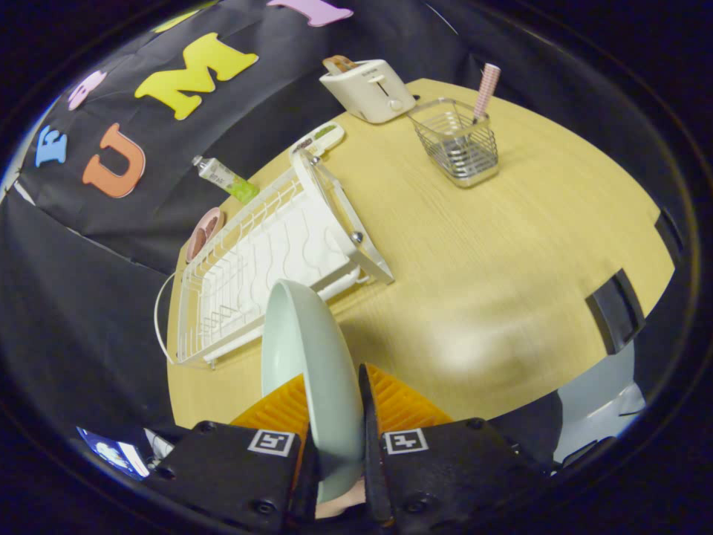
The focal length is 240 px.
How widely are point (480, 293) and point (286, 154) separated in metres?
0.666

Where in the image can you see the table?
(516, 245)

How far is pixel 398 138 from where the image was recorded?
14.94 inches

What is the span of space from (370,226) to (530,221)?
7.76 inches

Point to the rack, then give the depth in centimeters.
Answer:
(263,259), 39.3 centimeters

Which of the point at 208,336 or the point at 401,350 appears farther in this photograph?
the point at 208,336

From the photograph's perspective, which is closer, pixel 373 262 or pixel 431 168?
pixel 373 262

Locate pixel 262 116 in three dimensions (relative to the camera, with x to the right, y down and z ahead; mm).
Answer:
(-283, -547, 556)

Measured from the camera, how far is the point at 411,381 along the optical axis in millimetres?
188

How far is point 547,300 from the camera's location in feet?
0.511

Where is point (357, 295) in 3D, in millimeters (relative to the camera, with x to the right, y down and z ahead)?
(1, 35, 265)

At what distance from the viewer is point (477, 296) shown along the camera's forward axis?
0.640 ft

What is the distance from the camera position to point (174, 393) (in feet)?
1.361

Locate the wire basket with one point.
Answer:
[459,140]

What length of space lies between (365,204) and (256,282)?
227 millimetres

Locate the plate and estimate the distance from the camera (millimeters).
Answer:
[308,357], 96 millimeters

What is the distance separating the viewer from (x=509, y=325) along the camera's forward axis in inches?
6.60

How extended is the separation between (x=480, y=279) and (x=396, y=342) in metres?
0.104

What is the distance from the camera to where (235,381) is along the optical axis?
0.307 metres

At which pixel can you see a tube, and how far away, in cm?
(226, 179), 48.5 cm

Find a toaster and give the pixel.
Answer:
[370, 90]

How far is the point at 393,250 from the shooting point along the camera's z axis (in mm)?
269
